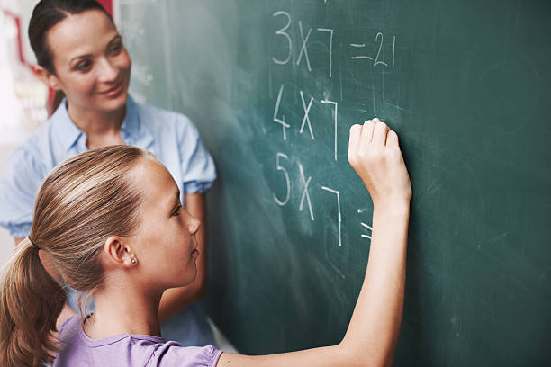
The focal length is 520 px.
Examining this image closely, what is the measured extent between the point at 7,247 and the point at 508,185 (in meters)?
3.02

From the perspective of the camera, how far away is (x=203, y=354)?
960 millimetres

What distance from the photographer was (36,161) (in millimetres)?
1507

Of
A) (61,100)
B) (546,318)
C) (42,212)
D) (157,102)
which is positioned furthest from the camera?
(157,102)

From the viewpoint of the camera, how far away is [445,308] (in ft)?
3.47

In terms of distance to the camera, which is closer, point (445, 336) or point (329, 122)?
point (445, 336)

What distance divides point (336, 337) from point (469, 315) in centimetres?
54

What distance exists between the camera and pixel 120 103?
59.8 inches

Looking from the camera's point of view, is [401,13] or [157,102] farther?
[157,102]

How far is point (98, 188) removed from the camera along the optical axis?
1018 mm

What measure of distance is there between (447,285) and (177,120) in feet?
3.30

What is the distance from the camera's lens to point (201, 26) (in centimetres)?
192

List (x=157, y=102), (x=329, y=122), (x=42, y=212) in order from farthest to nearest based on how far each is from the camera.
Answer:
1. (x=157, y=102)
2. (x=329, y=122)
3. (x=42, y=212)

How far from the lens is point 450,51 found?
930 millimetres

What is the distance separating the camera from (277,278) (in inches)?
68.6

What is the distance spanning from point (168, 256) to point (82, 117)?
2.36 feet

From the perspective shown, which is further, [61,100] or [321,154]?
[61,100]

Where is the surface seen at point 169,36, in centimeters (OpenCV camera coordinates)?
(-46, -64, 226)

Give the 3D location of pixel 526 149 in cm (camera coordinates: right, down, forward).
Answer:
(40, -5, 84)

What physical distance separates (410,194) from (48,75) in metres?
1.10

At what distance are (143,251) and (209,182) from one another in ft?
2.03

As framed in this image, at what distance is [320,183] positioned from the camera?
1379 millimetres

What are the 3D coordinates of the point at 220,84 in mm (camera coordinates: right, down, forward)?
(-198, -356, 1863)
